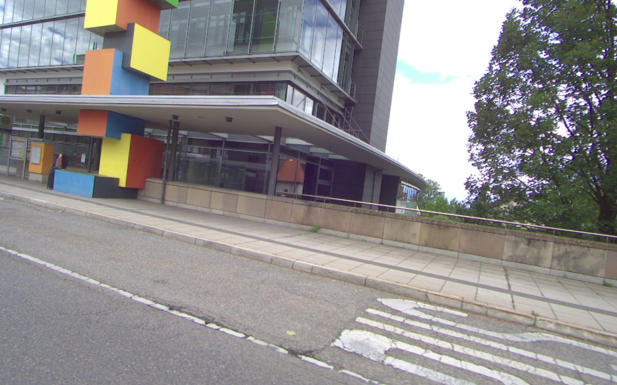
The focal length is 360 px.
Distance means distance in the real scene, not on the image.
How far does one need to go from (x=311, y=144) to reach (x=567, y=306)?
11.9 m

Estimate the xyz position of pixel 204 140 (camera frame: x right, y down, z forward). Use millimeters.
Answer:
(-6016, -2882, 20740)

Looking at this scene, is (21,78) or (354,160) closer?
(354,160)

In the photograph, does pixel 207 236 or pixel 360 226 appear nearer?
pixel 207 236

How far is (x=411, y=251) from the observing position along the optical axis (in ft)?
31.7

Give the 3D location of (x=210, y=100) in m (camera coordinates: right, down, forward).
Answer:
(-2.85, -2.57, 10.48)

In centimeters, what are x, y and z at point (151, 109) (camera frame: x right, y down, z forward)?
(-518, -264, 1181)

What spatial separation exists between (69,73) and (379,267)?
25.4m

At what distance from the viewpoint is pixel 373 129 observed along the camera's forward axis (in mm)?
22142

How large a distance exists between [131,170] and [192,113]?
431 cm

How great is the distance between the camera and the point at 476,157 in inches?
639

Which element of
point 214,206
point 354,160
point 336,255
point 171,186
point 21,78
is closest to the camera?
point 336,255

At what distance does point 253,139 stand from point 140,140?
5.11m

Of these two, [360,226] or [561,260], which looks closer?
[561,260]

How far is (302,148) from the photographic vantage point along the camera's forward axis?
18680mm

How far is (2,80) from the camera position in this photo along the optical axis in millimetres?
26948

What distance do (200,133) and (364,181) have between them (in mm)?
9890

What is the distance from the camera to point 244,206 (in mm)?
12449

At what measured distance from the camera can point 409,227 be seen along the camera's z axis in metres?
10.1

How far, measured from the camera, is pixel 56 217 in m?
9.03

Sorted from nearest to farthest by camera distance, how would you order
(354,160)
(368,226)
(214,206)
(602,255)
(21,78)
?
(602,255)
(368,226)
(214,206)
(354,160)
(21,78)

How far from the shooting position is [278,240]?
8880mm

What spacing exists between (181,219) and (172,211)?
1.88 m
